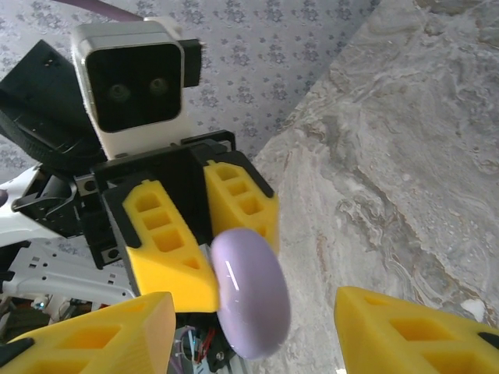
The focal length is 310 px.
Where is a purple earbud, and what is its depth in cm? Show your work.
Location: (255, 305)
Edge pixels: (245, 228), (259, 358)
Size in the image = √((259 − 245)² + (358 − 228)²) = 131 px
Physical size ≈ 4.5 cm
Distance = focal length × physical size ÷ size in the image = 310 × 4.5 ÷ 131 = 10.6 cm
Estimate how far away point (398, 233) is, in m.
0.389
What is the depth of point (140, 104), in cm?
14.3
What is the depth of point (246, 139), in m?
0.778
